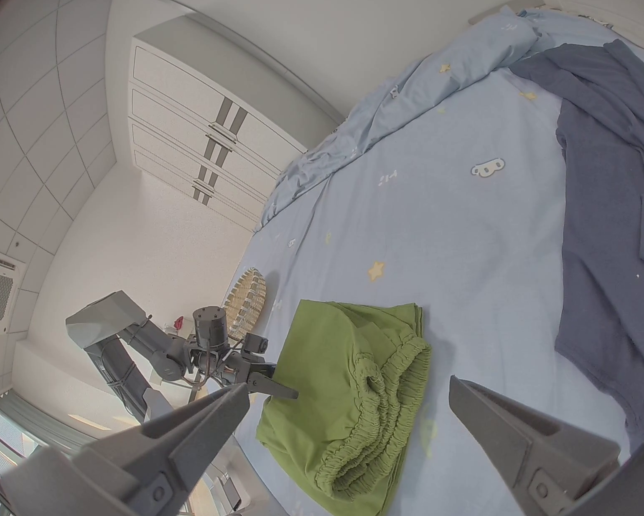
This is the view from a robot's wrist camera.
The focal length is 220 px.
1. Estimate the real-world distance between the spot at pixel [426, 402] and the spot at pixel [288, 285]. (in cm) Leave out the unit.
46.4
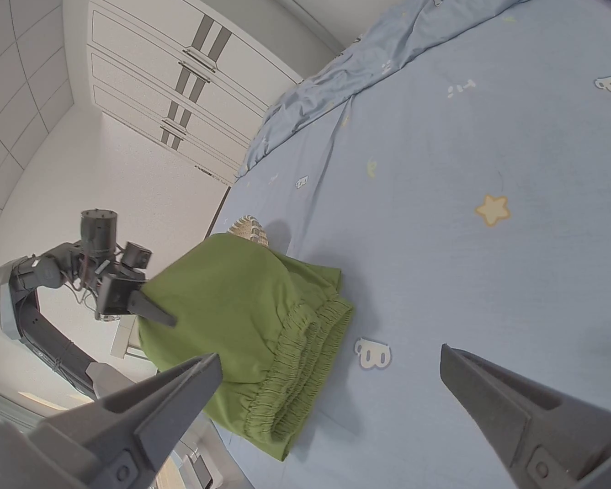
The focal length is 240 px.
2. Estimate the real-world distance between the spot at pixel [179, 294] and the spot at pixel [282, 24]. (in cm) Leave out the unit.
157.9
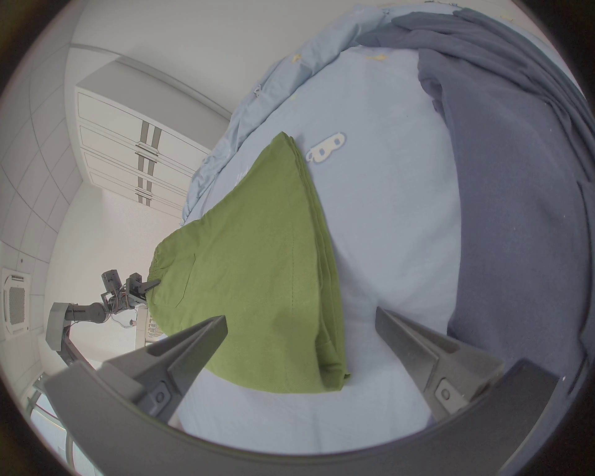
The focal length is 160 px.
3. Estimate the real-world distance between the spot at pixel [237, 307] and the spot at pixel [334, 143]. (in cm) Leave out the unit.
18.2
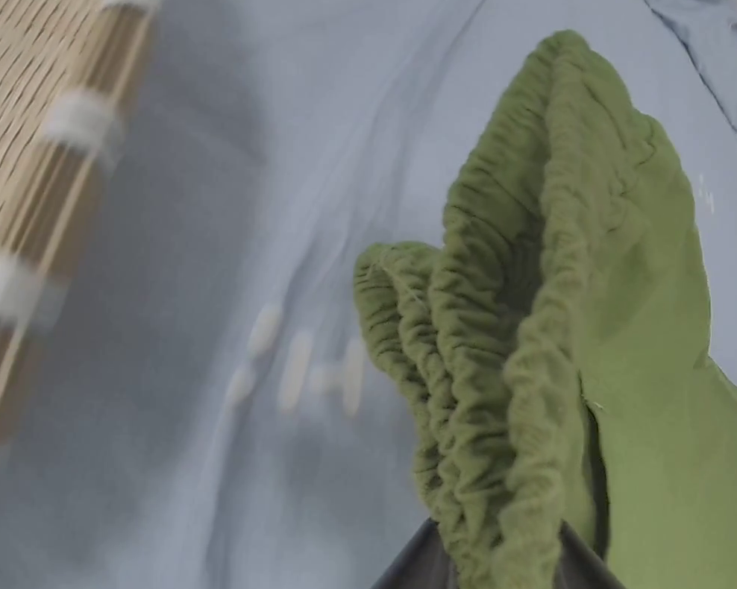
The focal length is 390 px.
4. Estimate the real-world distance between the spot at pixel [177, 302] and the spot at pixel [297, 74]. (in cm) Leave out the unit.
9.7
